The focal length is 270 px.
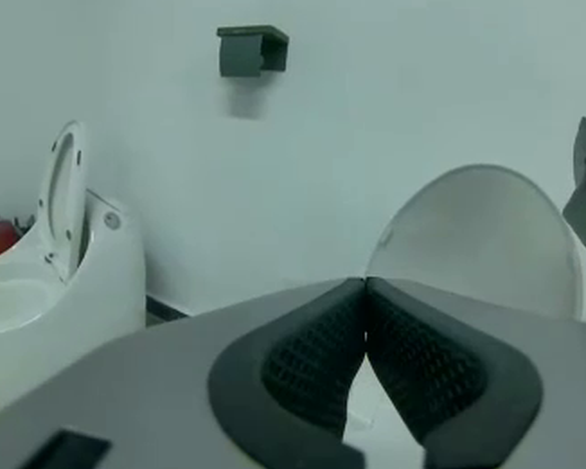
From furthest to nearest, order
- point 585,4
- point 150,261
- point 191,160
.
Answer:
point 150,261 > point 191,160 > point 585,4

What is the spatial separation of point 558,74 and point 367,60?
54.7 cm

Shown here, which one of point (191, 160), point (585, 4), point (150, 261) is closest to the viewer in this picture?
point (585, 4)

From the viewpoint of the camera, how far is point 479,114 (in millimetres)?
536

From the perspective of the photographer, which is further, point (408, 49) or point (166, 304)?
point (166, 304)

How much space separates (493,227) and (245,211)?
0.744 m

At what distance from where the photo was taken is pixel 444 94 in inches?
21.90

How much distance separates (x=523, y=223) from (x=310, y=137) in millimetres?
597

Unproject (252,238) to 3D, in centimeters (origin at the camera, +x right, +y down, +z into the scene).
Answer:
(-13.4, 1.3, 94.9)

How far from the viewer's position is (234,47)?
653mm

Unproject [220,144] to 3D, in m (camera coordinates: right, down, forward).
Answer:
(-0.253, -0.287, 0.891)

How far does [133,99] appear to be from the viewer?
3.360 feet

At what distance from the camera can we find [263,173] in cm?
85.4

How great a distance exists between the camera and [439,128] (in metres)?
0.594

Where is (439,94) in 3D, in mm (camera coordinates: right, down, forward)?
(373, -354, 562)

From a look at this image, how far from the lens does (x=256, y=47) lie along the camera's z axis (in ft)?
2.055

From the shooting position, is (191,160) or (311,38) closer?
(311,38)

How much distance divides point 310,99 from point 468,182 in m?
0.534

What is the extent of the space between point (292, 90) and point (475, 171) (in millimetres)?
588

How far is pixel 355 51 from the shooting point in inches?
24.19

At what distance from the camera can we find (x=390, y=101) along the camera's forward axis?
0.623m

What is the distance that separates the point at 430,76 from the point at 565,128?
0.413 m

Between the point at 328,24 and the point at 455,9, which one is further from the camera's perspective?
the point at 328,24
